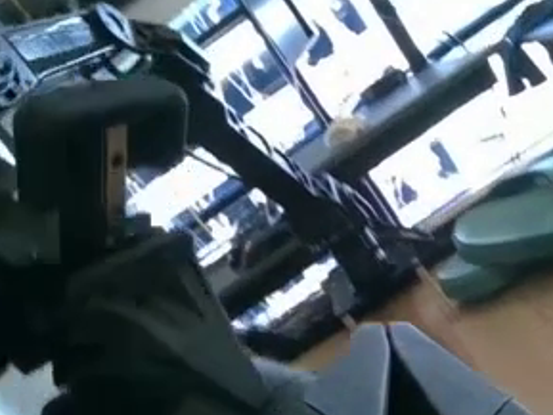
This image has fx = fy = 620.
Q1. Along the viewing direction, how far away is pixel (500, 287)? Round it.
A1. ~59cm

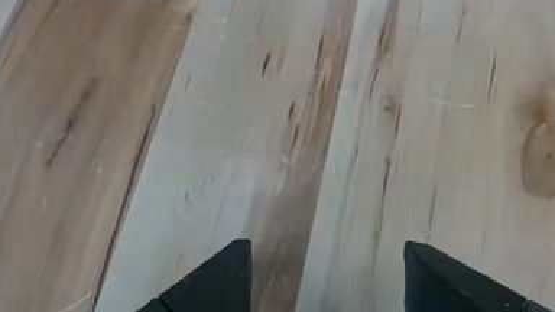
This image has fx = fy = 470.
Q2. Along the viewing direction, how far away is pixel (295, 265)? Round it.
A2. ~11cm

